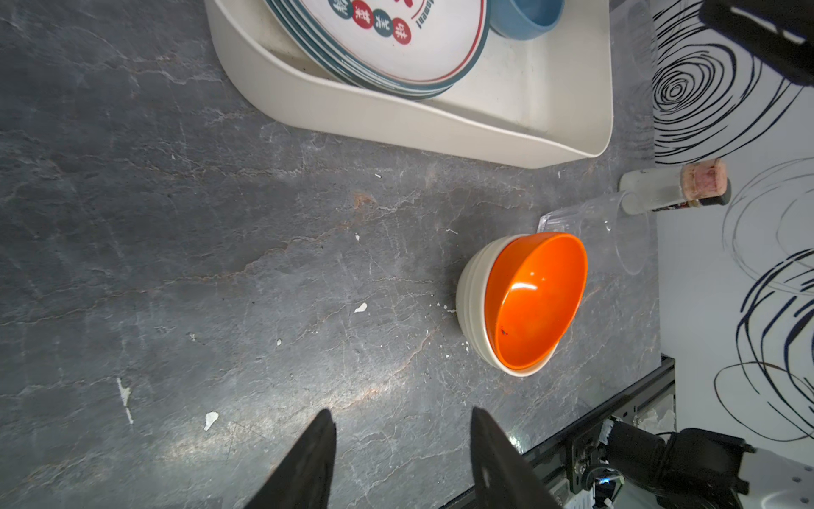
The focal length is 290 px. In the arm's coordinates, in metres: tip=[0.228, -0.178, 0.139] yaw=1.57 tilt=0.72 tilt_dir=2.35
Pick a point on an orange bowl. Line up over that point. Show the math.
Orange bowl: at (535, 299)
Where the gripper would land: (303, 337)
Offset right in the picture ≈ 0.201 m
Offset up in the picture ≈ 0.018 m
Picture right, in the arm's axes = (cos(yaw), sin(yaw)) = (cos(1.57), sin(1.57)) = (0.001, 1.000)
Picture up, in the arm's axes = (-sin(yaw), cos(yaw)) = (-1.000, 0.001)
Move = offset right × picture right + offset up × picture up = 0.201 × (0.001, 1.000) + 0.018 × (-1.000, 0.001) = (-0.018, 0.201) m
Target = tip + move = (0.228, -0.178) + (-0.018, 0.201) = (0.210, 0.023) m
Distance to move = √((-0.018)² + 0.201²) = 0.202 m
Already lined up (within 0.02 m)? 0.202 ≥ 0.02, so no
